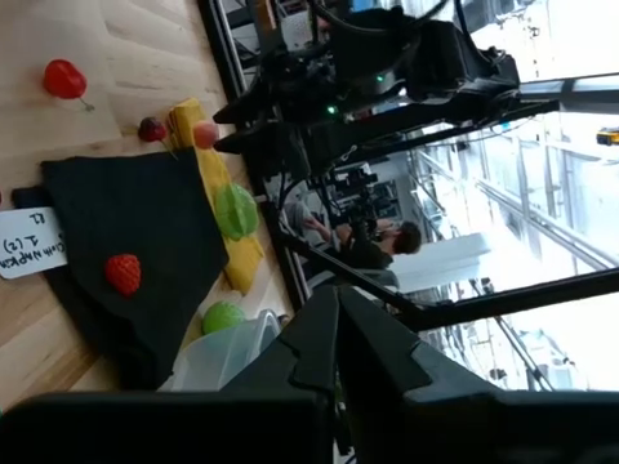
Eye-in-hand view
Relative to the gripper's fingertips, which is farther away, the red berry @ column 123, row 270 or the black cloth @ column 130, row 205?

the black cloth

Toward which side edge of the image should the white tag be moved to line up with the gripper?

right

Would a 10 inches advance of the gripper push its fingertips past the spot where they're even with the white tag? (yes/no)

yes

